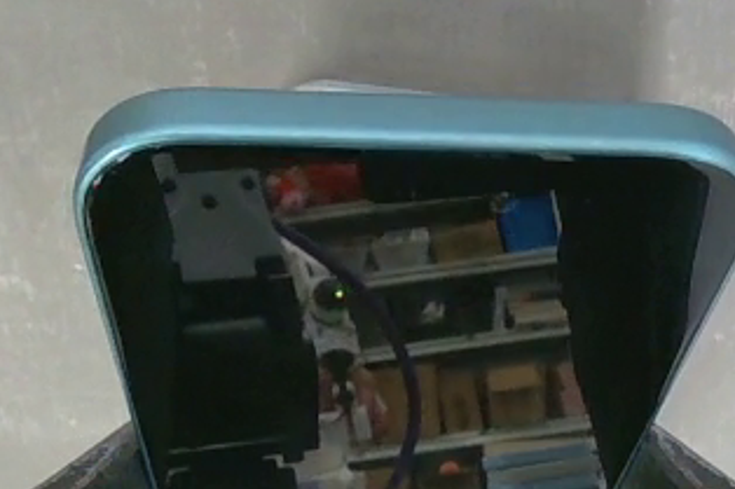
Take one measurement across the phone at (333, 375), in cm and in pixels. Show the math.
Actual size ≈ 7.0 cm
Endpoints: (122, 375), (672, 375)
Apparent size = 672 - 122 = 550 px
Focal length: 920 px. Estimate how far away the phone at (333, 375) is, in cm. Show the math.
Depth = focal length × actual size / apparent size = 920 × 7.0 / 550 = 11.7 cm
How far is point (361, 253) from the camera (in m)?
0.102
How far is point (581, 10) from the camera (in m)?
0.168
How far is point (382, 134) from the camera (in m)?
0.090
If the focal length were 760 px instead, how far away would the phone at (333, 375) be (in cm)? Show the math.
Depth = focal length × actual size / apparent size = 760 × 7.0 / 550 = 9.7 cm
